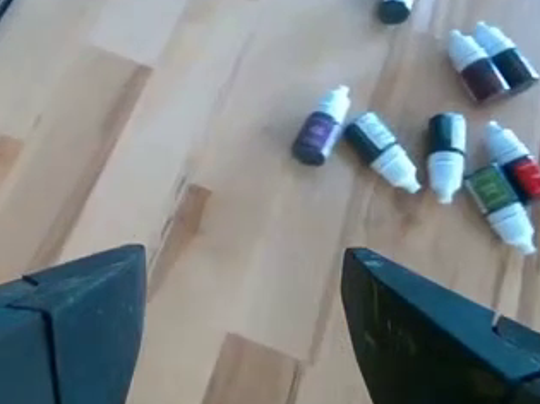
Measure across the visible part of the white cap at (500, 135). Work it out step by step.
True size ≈ 2.3 cm
Edge pixels: (493, 122), (513, 160)
Size in the image = √((513 − 493)² + (160 − 122)²) = 43 px
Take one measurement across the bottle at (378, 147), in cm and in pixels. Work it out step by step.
True size ≈ 4.7 cm
Edge pixels: (355, 120), (416, 191)
Size in the image = √((416 − 355)² + (191 − 120)²) = 94 px
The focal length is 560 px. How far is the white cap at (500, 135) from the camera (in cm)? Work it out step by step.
Depth = focal length × true size ÷ size in the image = 560 × 2.3 ÷ 43 = 30.0 cm
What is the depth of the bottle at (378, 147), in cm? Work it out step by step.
Depth = focal length × true size ÷ size in the image = 560 × 4.7 ÷ 94 = 28.0 cm
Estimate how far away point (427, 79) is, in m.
0.324
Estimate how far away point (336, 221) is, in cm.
28.7
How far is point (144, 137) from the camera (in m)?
0.297
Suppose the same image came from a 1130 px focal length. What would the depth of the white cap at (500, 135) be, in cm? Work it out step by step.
Depth = focal length × true size ÷ size in the image = 1130 × 2.3 ÷ 43 = 60.4 cm
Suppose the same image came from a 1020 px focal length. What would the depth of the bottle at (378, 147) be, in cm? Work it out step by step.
Depth = focal length × true size ÷ size in the image = 1020 × 4.7 ÷ 94 = 51.0 cm
